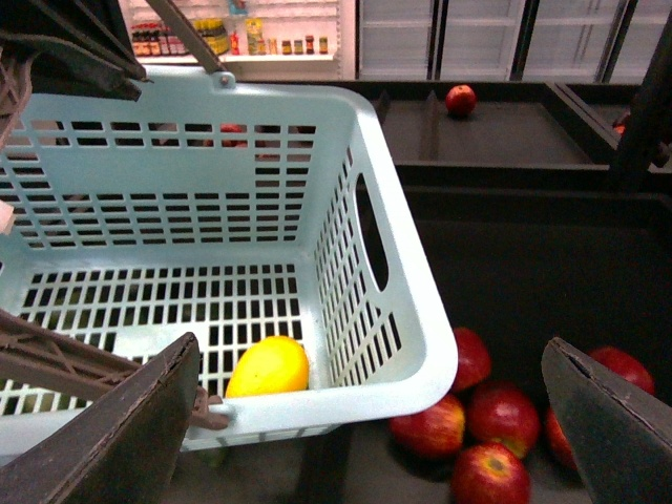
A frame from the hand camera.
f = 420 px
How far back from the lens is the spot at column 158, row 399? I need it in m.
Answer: 0.078 m
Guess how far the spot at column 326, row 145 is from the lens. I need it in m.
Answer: 0.382 m
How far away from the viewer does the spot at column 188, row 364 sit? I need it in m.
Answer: 0.092 m
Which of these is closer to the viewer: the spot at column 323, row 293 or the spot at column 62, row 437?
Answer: the spot at column 62, row 437
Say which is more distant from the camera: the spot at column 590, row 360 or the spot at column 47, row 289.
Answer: the spot at column 47, row 289
